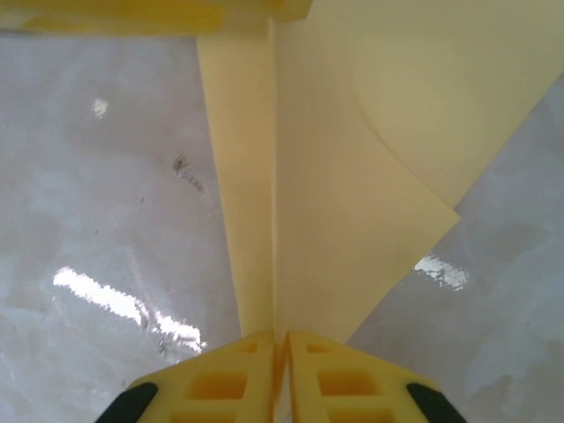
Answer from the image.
Say the depth of the tabletop near (106,220). Answer in a sentence.
The tabletop near (106,220) appears at a camera distance of 10.4 cm.

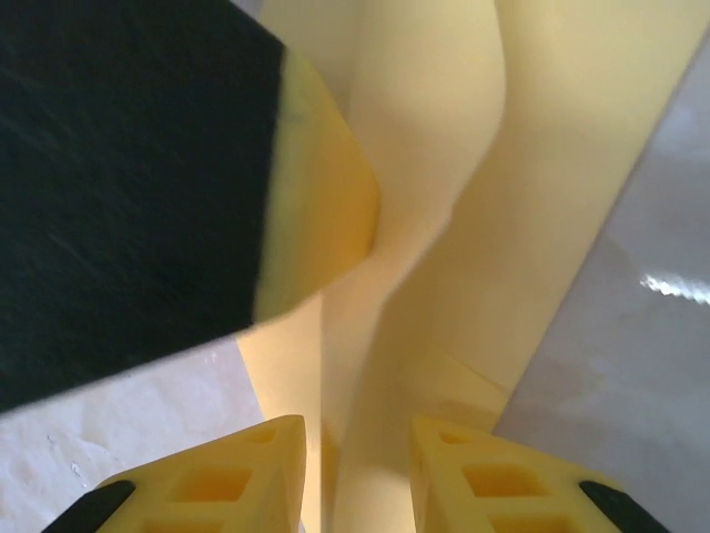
Say the depth of the paper near (555,167). Answer in a sentence.
The paper near (555,167) appears at a camera distance of 8.9 cm.

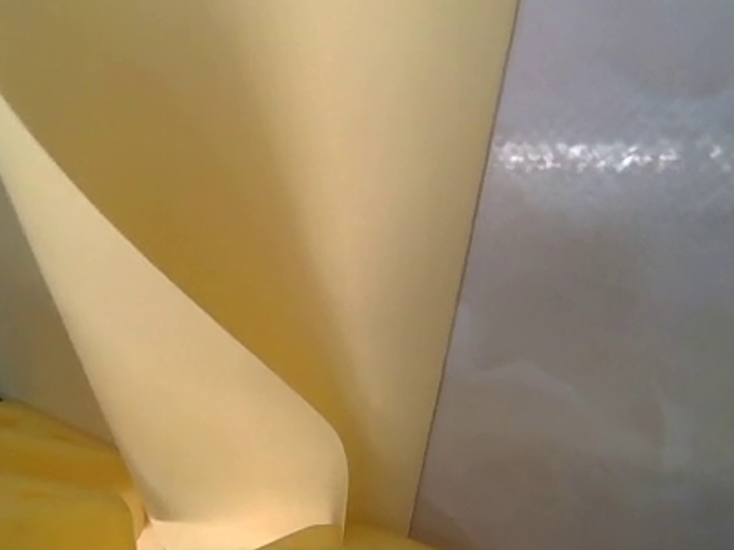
Say the depth of the spot at (20,248). Answer in a sentence.
The spot at (20,248) appears at a camera distance of 12.7 cm.

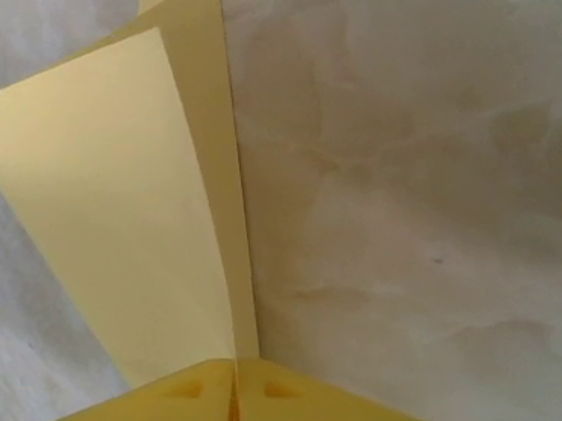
Say the depth of the spot at (458,209). Answer in a sentence.
The spot at (458,209) appears at a camera distance of 11.3 cm.

